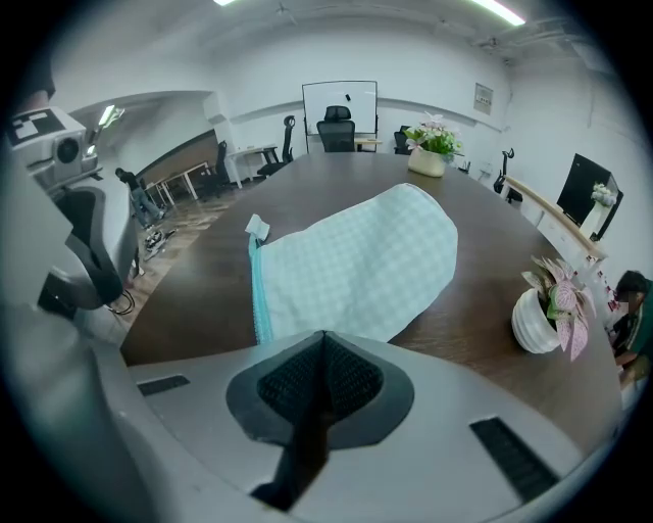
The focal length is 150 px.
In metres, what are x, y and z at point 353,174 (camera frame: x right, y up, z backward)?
(0.087, 0.262, -0.441)

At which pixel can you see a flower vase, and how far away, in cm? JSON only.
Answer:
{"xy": [431, 154], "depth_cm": 38.4}

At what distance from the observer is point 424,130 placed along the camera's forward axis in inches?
13.26

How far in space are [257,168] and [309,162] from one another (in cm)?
353.5

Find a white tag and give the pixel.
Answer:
(257, 227)

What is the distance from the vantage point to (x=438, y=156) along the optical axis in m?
0.376

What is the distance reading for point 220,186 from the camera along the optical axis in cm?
323.5

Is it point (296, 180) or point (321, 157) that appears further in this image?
point (321, 157)

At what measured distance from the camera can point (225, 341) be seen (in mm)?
123

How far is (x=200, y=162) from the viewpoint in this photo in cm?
304.7

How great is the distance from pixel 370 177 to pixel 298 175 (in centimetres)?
23.2

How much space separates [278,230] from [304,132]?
333.7cm

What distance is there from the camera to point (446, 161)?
14.01 inches

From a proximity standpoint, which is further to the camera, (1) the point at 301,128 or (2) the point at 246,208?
(1) the point at 301,128

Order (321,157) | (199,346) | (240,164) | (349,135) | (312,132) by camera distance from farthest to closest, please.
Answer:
1. (240,164)
2. (312,132)
3. (349,135)
4. (321,157)
5. (199,346)

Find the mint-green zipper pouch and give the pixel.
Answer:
(357, 260)

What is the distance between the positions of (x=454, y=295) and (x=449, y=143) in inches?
18.31

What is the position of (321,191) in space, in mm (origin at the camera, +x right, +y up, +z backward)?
(-8, 157, -346)

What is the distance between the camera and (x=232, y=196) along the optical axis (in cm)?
281.2

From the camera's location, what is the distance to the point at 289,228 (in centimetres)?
24.4
